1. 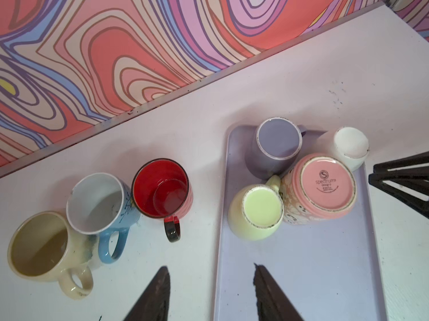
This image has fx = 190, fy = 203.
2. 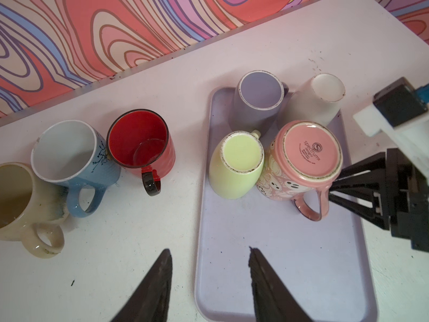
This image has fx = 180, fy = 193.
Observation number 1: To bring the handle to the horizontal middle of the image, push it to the right.
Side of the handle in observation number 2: left.
